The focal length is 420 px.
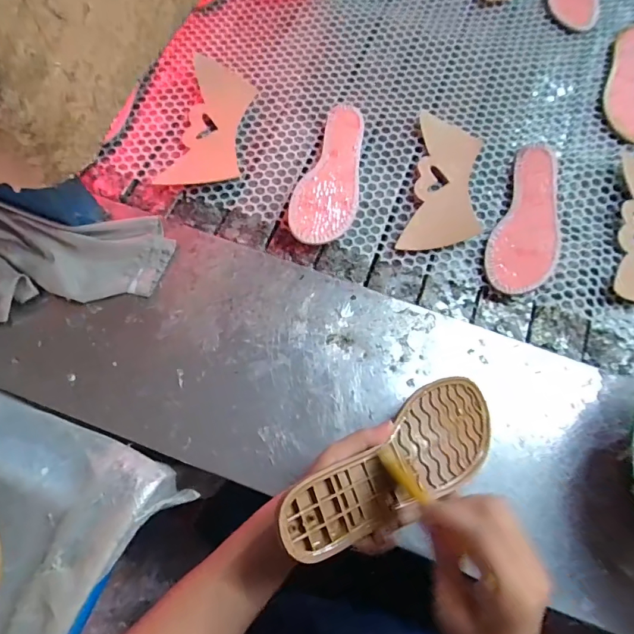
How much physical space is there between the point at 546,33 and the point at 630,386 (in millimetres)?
585

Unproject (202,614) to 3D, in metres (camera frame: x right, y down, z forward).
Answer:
(-0.090, 0.234, 0.332)

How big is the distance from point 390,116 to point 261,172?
0.206m

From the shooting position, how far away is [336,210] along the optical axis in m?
0.531

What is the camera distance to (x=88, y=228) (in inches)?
17.95

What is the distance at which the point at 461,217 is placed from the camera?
54.1 cm

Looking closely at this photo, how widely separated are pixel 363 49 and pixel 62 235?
1.690 ft

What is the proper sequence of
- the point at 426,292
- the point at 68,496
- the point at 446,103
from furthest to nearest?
the point at 446,103
the point at 426,292
the point at 68,496

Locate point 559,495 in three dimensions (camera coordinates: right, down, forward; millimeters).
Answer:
(232, 171, 402)

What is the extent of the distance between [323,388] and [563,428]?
0.800ft

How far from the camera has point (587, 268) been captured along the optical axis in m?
0.516

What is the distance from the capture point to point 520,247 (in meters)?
0.515

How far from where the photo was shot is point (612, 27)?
26.89 inches

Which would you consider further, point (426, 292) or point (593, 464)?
point (426, 292)

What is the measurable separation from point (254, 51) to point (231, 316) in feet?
1.468

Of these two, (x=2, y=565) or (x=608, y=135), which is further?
(x=608, y=135)

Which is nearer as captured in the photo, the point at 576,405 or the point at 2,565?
the point at 2,565

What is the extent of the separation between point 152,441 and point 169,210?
29.2 cm

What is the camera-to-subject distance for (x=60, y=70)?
34.1cm

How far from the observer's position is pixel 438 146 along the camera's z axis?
572mm

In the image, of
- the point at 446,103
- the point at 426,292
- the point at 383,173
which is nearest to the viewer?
the point at 426,292

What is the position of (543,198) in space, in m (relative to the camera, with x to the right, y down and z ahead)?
(0.296, -0.154, 0.550)

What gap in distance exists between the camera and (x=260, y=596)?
341mm
